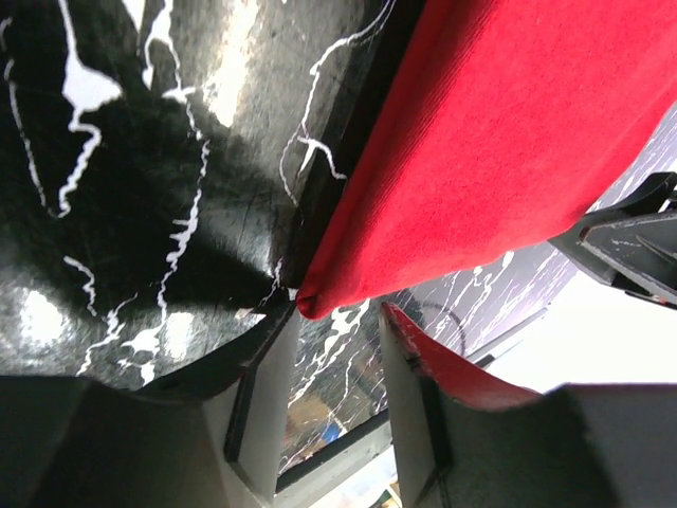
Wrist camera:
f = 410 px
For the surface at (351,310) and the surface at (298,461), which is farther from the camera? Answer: surface at (298,461)
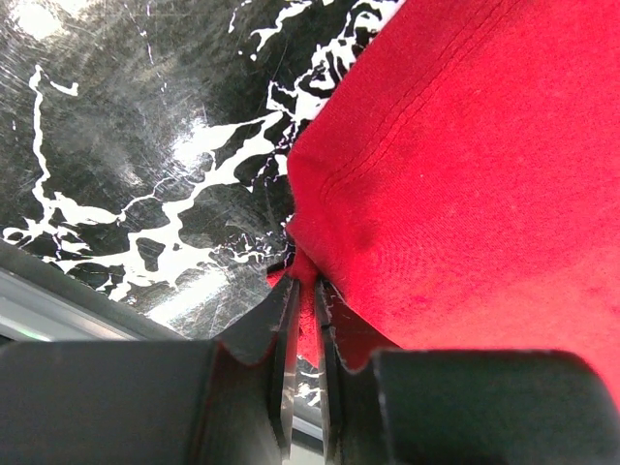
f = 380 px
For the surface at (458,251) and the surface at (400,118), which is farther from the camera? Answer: surface at (458,251)
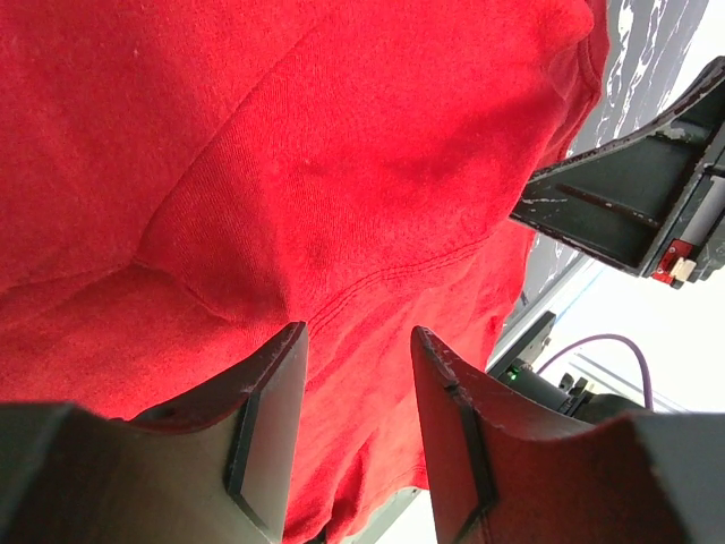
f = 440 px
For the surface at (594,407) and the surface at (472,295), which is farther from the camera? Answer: surface at (594,407)
